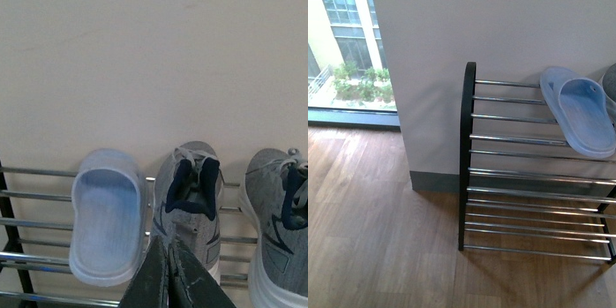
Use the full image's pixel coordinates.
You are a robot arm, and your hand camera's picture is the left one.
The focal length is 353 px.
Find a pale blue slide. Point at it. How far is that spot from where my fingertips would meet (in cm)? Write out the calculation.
Where the fingertips would meet: pixel (166, 245), depth ≈ 10.0 cm
Pale blue slide: pixel (108, 216), depth ≈ 46.9 cm
Forward = object depth − fingertip depth = 46.9 − 10.0 = 36.9 cm
Right of the fingertips ≈ -4.9 cm
Down from the fingertips ≈ 4.4 cm
Distance = √(forward² + right² + down²) = √(36.9² + (-4.9)² + 4.4²) = 37.5 cm
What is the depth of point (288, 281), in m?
0.325
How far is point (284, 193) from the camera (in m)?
0.366
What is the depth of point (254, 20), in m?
0.460
